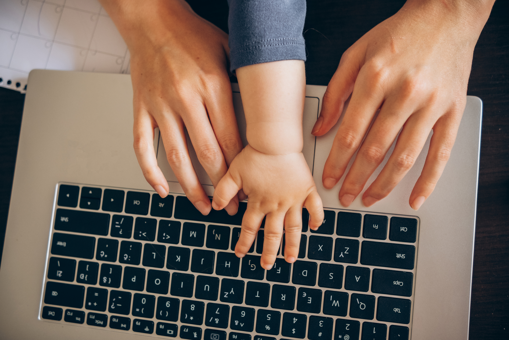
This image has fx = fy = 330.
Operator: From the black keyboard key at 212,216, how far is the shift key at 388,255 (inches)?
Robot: Close to 5.2 inches.
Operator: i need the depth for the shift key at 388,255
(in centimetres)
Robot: Its depth is about 23.9 centimetres.
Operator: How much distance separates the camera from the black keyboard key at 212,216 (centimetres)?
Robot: The camera is 24.9 centimetres from the black keyboard key at 212,216.
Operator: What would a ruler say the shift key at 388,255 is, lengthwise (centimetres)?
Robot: That's around 3.9 centimetres.
